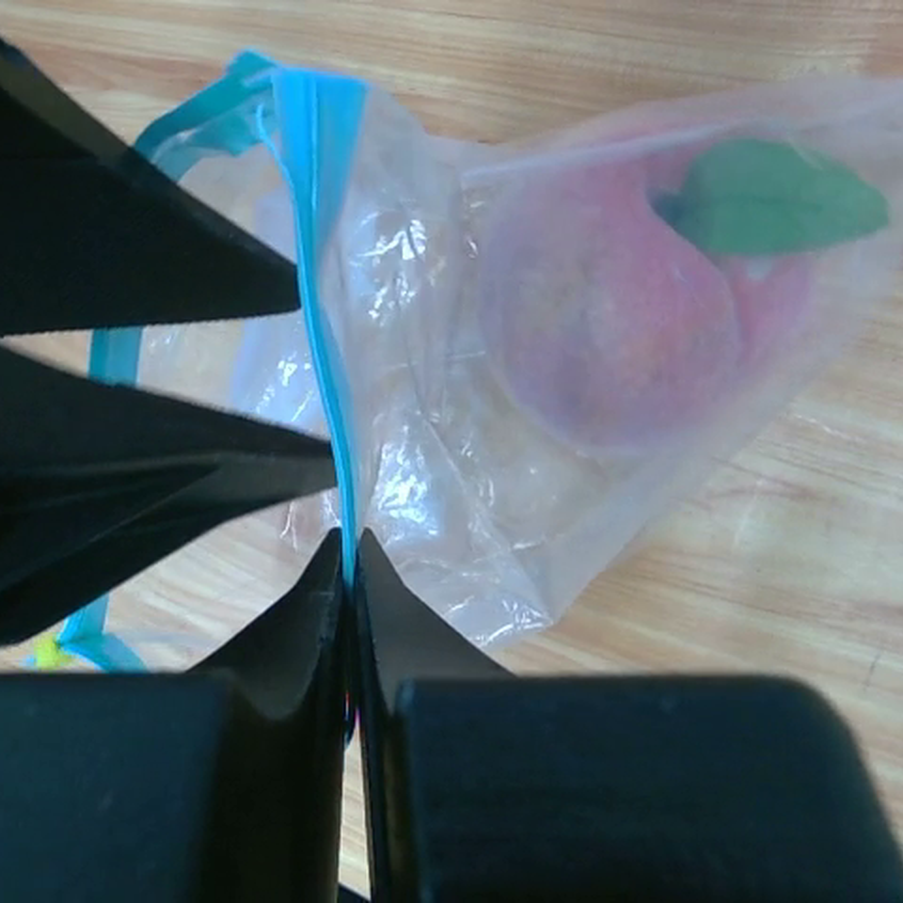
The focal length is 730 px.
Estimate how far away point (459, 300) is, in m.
0.225
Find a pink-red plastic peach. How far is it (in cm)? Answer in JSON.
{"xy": [619, 311], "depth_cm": 20.7}
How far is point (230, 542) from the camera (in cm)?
27.2
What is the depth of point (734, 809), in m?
0.029
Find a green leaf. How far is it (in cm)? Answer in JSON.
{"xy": [779, 198], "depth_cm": 19.0}
